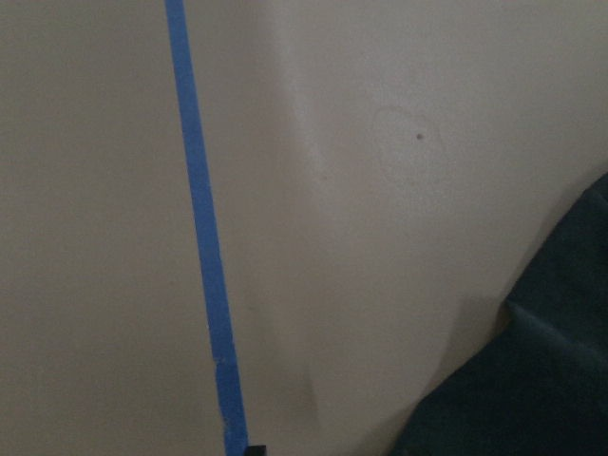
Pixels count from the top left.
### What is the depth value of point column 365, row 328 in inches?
around 8.1 inches

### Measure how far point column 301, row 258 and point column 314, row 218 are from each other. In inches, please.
around 0.9 inches

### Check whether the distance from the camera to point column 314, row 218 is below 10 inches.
yep

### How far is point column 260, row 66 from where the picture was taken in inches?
around 9.6 inches

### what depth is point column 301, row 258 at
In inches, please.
around 8.4 inches

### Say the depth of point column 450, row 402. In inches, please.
around 7.8 inches

